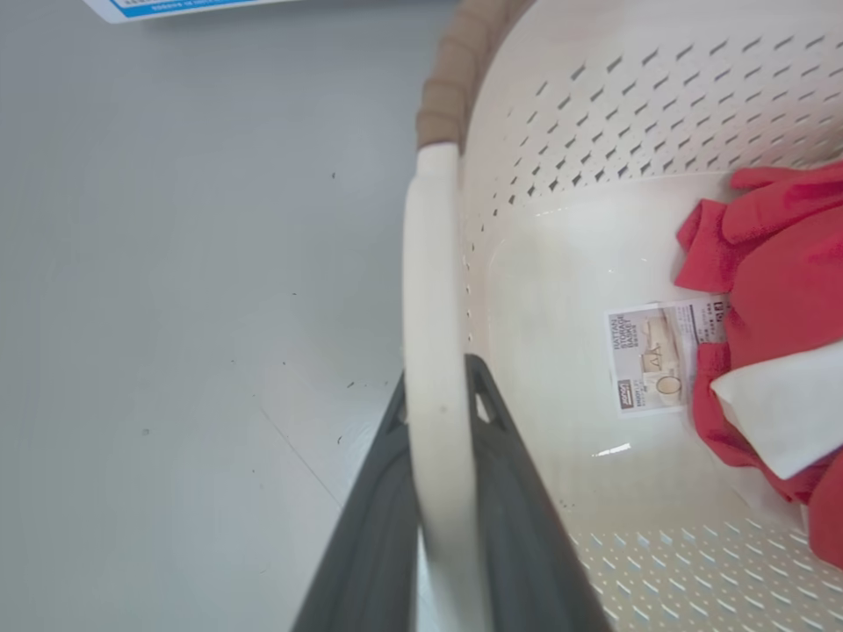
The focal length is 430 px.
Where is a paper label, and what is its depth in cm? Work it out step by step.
Pixel: (660, 330)
Opposite edges: (665, 303), (679, 408)
Apparent size = √((679 - 665)² + (408 - 303)²) = 106 px
Real size ≈ 5.7 cm
Distance = focal length × real size / apparent size = 430 × 5.7 / 106 = 23.1 cm
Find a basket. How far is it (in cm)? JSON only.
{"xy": [606, 102], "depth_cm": 15.9}
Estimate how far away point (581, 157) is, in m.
0.194
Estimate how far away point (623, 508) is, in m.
0.220
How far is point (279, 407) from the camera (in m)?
0.224
